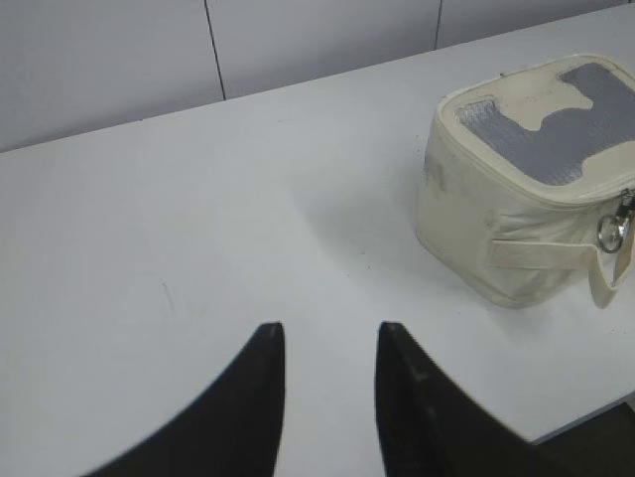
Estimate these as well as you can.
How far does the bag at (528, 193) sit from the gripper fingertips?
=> Around 26 centimetres, I'd say.
